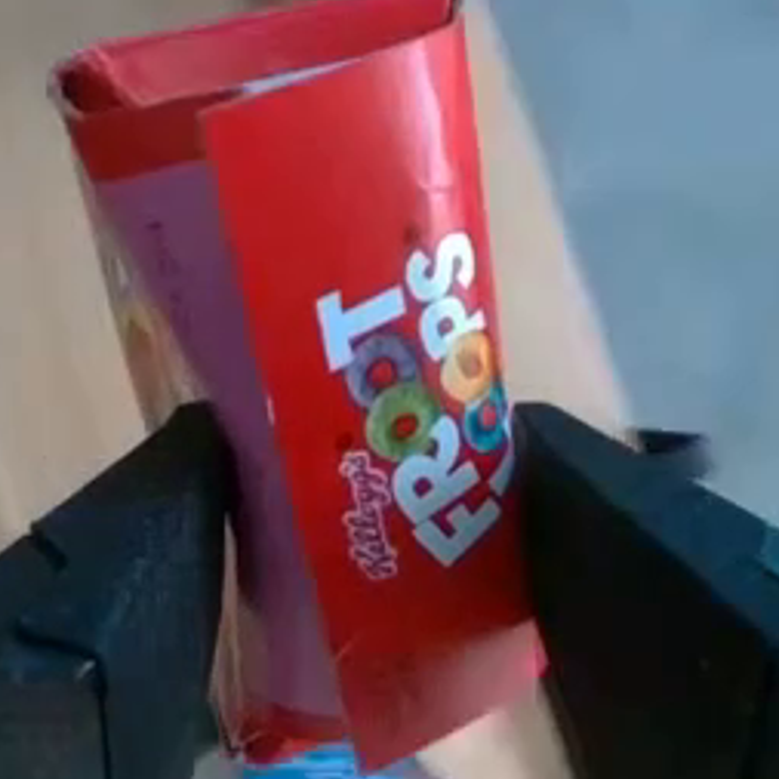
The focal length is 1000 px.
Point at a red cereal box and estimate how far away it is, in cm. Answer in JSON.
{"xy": [272, 127], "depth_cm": 8.0}
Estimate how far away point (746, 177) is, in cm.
166.0
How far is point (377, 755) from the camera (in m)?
0.095
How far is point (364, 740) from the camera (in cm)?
9.4
